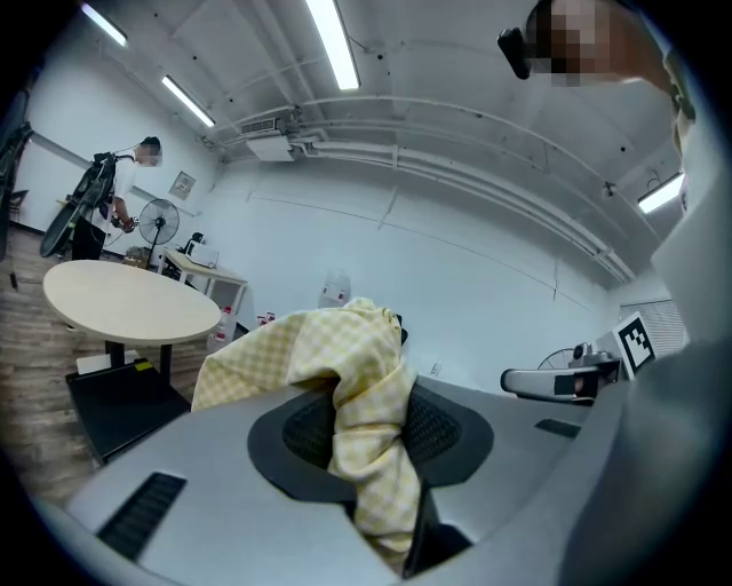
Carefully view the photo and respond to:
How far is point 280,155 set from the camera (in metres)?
2.592

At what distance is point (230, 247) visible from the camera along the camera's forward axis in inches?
115.14

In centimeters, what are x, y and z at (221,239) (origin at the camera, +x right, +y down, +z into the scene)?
(-310.6, -110.7, 302.8)

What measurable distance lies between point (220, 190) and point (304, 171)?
2.686 meters

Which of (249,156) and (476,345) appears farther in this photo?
(249,156)

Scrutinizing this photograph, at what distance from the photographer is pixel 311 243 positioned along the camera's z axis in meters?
2.579

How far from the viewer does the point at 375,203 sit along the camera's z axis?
251.4cm

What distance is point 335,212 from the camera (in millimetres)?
2600

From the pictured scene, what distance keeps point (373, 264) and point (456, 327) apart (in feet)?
4.603

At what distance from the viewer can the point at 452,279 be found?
216.9 cm

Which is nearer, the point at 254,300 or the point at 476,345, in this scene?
the point at 476,345

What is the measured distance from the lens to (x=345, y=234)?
2.507 meters

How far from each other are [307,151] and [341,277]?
2227 mm

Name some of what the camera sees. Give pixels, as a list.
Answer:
- cloth (308, 345)

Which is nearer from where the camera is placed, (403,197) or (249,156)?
(403,197)

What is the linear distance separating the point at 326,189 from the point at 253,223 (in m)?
1.574

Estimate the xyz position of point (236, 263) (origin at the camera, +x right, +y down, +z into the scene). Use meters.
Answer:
(-2.443, -0.515, 2.821)

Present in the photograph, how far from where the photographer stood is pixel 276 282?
2.585 m
